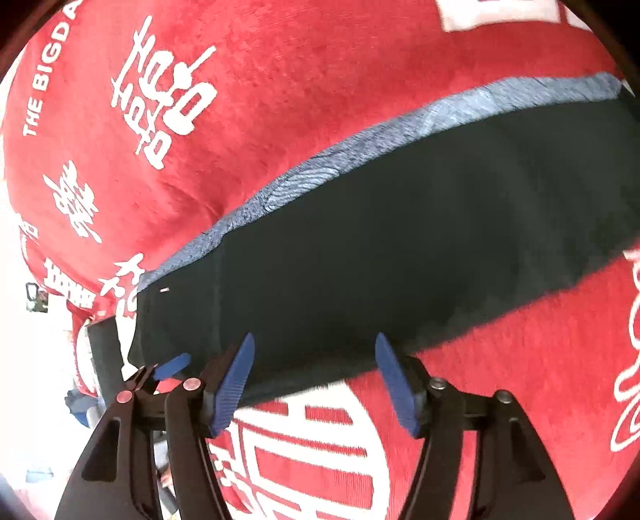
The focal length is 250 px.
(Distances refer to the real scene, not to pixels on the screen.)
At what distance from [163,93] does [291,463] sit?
372 mm

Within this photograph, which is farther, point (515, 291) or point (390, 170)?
point (390, 170)

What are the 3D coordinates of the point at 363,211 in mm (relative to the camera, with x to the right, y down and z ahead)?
(38, -46, 178)

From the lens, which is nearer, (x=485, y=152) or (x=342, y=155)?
(x=485, y=152)

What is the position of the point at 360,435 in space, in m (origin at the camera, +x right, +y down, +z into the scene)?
(0.033, 0.113, 0.144)

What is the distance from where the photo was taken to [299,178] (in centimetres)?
22.2

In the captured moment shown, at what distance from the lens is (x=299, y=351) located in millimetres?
181

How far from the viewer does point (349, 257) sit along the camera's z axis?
176 mm

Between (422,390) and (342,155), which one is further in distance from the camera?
(342,155)

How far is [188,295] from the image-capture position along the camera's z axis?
298 mm

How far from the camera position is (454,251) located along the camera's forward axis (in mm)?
135

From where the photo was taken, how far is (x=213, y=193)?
0.30m

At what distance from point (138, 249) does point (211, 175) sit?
0.953 feet

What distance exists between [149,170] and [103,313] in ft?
2.51

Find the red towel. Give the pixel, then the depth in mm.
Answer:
[280,100], 187 mm

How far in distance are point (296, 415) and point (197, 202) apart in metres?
0.30

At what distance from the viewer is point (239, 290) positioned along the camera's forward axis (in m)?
0.24

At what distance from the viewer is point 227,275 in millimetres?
258

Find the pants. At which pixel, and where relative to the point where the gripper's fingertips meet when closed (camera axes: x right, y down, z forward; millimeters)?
(420,240), offset (68, -58, 19)
